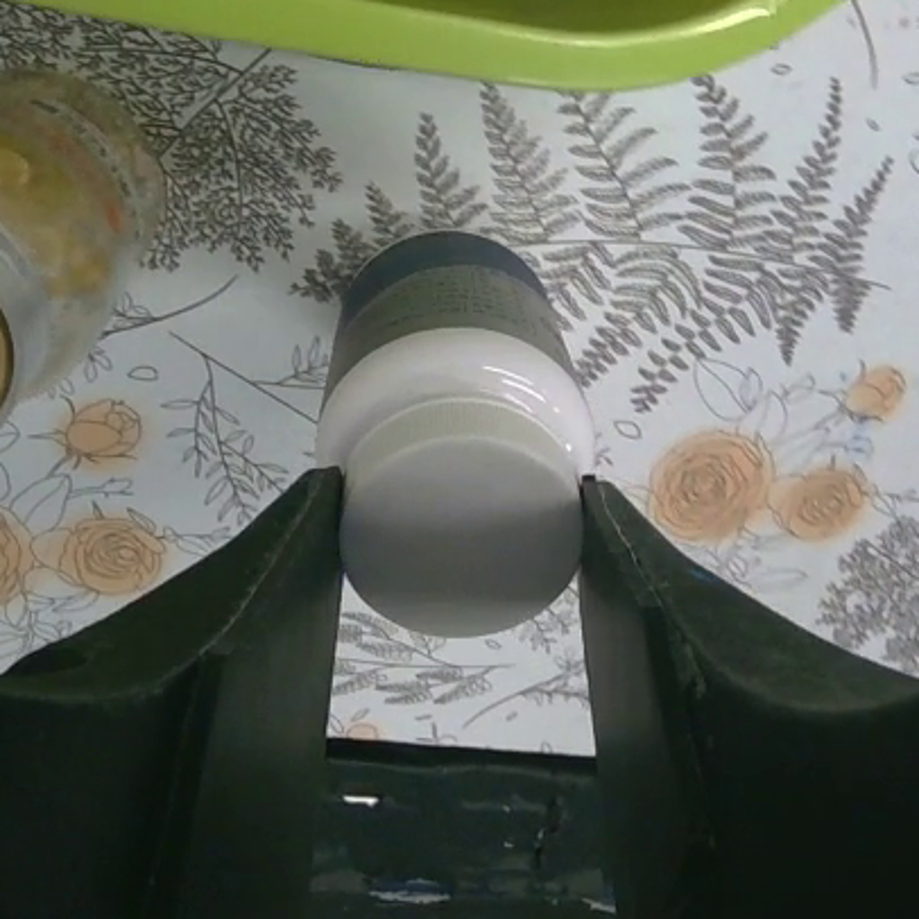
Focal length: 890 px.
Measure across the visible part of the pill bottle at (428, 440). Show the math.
Real size ~ 4.6 cm
Edges: (324, 466), (586, 402)
Size in the image = sqrt((586 - 324)**2 + (466 - 402)**2) = 270 px
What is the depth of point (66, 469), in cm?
23.3
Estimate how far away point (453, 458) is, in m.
0.13
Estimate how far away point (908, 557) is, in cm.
29.8
